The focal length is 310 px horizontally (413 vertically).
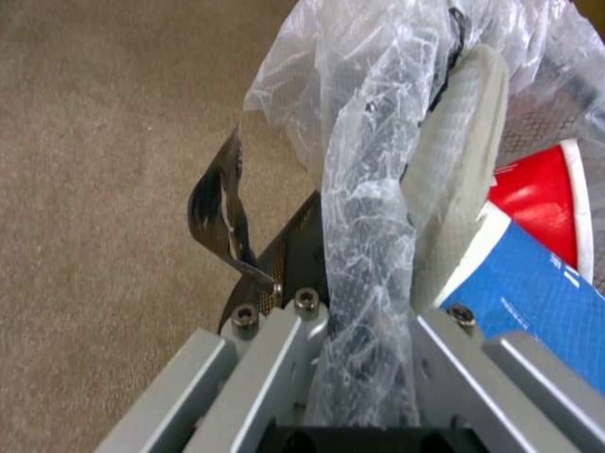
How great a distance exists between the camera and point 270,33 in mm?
748

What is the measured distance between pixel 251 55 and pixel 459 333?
0.701 m

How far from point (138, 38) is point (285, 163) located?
34.3 centimetres

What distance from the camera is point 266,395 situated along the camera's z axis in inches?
2.74

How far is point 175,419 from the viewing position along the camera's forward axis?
0.066 meters

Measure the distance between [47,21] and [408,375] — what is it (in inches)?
28.88

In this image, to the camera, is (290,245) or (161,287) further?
(161,287)

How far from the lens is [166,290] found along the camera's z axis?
425mm

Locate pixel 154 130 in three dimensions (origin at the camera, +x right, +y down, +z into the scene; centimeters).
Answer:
(-25.4, -12.7, 52.5)

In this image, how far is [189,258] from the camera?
0.455 meters

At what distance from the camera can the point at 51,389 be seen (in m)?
0.338

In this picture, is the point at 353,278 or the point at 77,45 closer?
the point at 353,278

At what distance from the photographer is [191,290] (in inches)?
17.19

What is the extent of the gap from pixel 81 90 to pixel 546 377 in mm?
644

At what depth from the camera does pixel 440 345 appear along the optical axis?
8.1 cm

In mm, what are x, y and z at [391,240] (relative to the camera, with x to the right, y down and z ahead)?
(29, 3, 100)

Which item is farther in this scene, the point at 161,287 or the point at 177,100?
the point at 177,100
